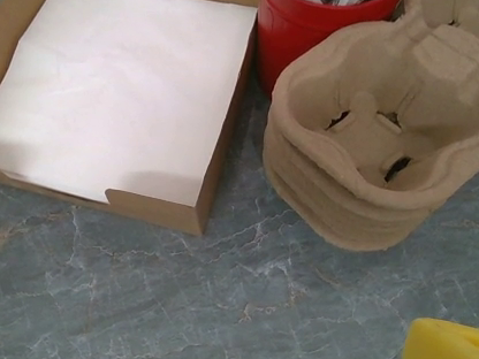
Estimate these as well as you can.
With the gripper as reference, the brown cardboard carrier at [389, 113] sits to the right.
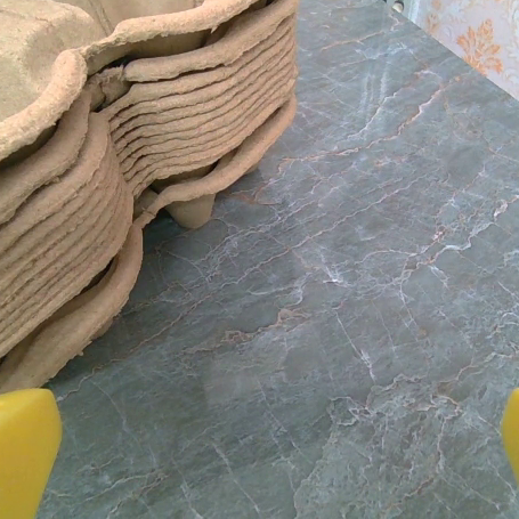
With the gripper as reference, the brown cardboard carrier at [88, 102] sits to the left.
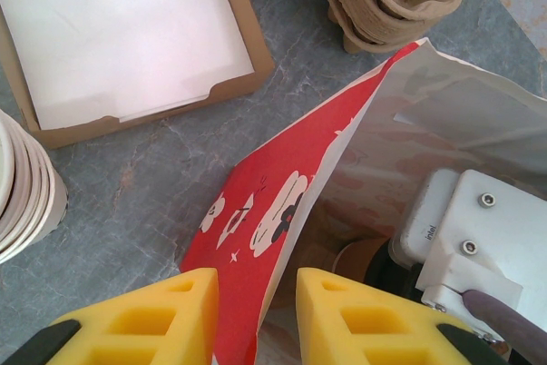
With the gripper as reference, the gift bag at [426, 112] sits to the right.
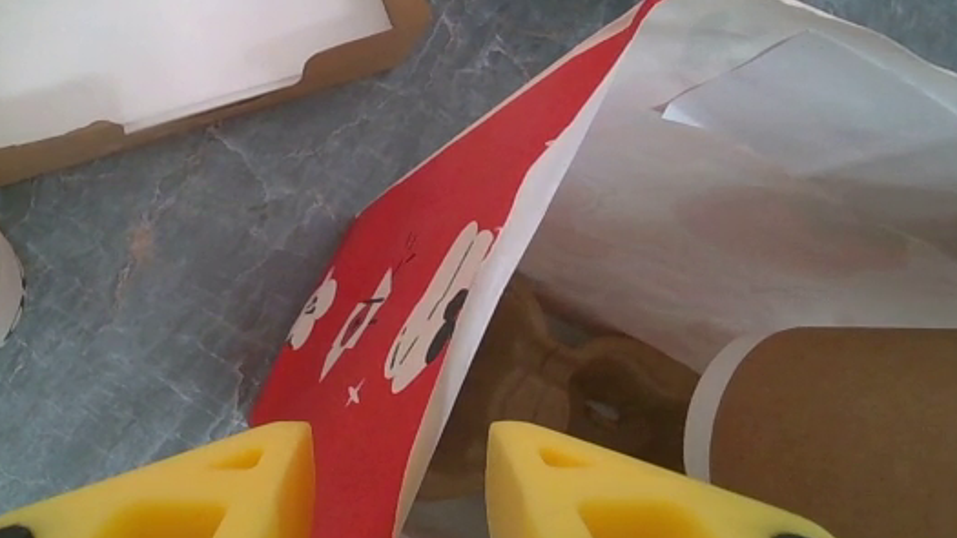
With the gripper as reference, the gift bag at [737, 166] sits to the right.
